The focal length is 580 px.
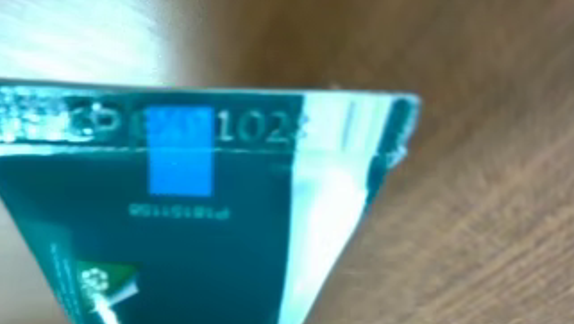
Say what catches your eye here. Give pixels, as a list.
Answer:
- tube (192, 219)

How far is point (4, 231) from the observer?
10.3cm

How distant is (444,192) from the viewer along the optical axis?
9.4 cm

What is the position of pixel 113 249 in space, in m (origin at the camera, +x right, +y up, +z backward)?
(-0.017, -0.008, -0.054)

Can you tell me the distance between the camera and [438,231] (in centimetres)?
10.1

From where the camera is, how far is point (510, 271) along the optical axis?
109 millimetres

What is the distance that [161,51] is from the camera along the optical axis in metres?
0.074

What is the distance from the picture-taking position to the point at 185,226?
0.053m

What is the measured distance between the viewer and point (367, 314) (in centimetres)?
12.2

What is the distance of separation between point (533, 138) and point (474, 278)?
3.6cm

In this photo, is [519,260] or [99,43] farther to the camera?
[519,260]

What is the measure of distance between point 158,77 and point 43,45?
0.052ft

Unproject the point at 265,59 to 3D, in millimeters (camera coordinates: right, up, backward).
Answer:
(-3, 13, -76)

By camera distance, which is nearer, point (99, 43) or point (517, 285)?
point (99, 43)

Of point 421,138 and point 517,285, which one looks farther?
point 517,285

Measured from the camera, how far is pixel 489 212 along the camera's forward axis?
0.320 feet

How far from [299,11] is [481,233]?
0.053 metres
